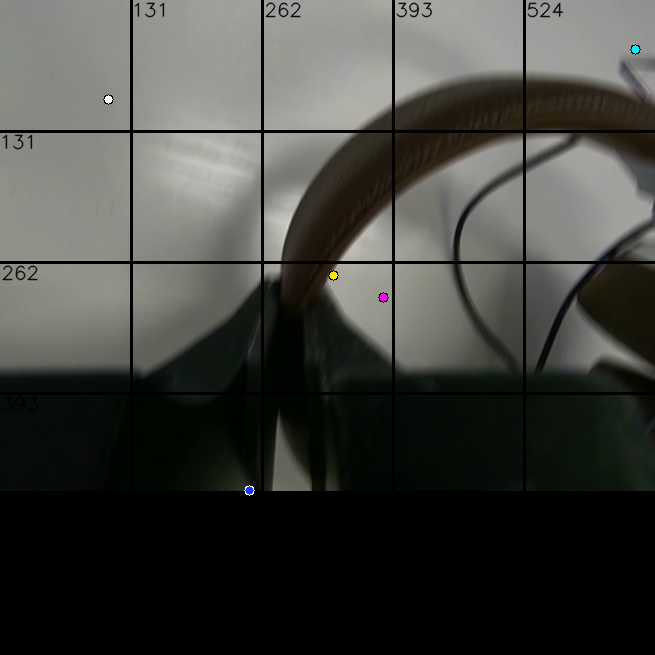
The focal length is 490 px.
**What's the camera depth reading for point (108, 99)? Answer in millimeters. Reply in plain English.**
It's about 146 millimeters away.

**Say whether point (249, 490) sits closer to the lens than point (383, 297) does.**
yes

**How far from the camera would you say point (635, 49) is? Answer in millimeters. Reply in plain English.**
The camera is 251 millimeters from point (635, 49).

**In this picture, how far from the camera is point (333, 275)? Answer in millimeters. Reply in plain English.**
It's roughly 178 millimeters from the lens.

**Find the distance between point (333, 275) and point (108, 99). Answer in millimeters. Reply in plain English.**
Best guess: 94 millimeters.

